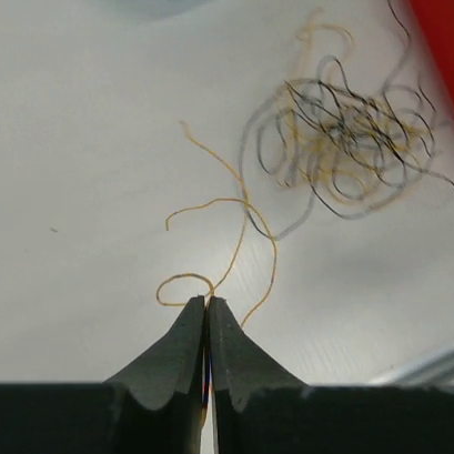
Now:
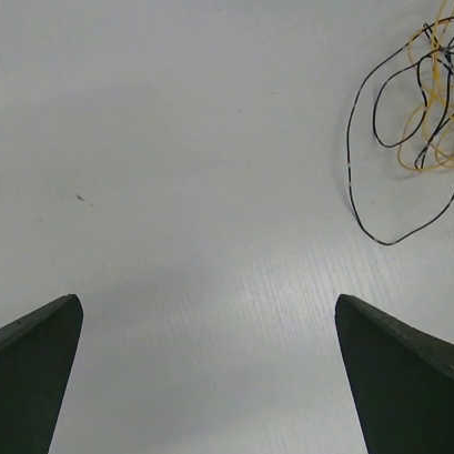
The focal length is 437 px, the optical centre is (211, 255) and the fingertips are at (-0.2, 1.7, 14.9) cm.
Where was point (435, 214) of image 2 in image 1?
[306, 214]
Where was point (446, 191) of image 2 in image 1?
[311, 198]
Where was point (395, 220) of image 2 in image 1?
[279, 220]
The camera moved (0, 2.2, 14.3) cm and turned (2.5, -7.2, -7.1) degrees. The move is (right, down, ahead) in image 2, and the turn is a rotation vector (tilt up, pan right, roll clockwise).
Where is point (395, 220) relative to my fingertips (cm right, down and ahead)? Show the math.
In image 1: (279, 220)
Lens distortion: small
Without the rotation = (279, 220) rotated by (-2.5, 7.2, 7.1) degrees = (339, 251)
Shift in x = 339 - 395 = -56 px
Pixels from centre = 339 - 211 = 128 px
Depth = (focal length * move right - pixels from centre * move ahead) / shift = (437 * 0 - 128 * 14.3) / (-56) = (0 - 1830.4) / (-56) = -1830.4 / (-56) = 32.7 cm
Right of the camera: about 13.9 cm
Down from the camera: about -2.7 cm
Offset = (right, down, depth) - fingertips = (13.9, -2.7, 32.7) - (-0.2, 1.7, 14.9) = (14.1, -4.4, 17.8) cm
Between the fingers? no
